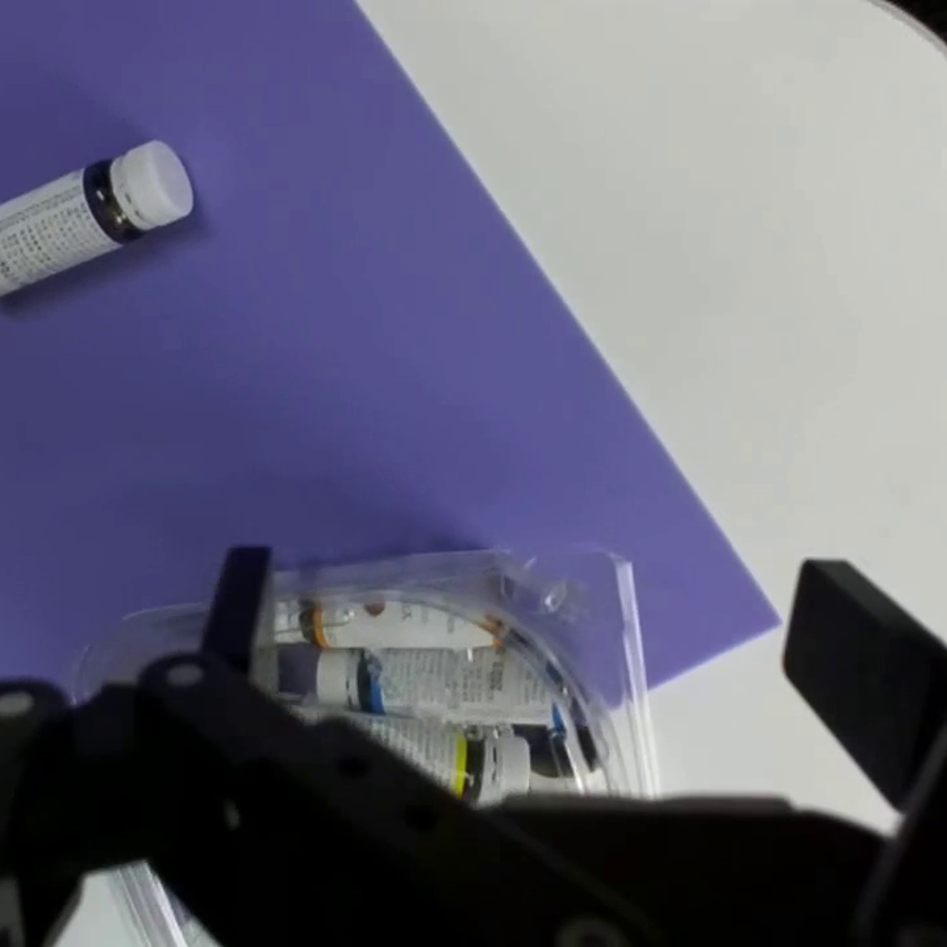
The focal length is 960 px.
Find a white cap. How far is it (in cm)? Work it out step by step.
Location: (150, 179)
Endpoints: (133, 148), (170, 222)
Span in pixels = √((170 − 133)² + (222 − 148)²) = 83 px
True span ≈ 2.2 cm
Depth = focal length × true span / span in pixels = 960 × 2.2 / 83 = 25.4 cm
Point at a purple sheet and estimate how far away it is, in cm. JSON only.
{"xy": [308, 379], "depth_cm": 29.7}
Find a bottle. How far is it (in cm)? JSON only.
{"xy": [69, 221], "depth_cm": 27.4}
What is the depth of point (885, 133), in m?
0.24
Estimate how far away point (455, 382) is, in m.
0.28
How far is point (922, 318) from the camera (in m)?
0.25
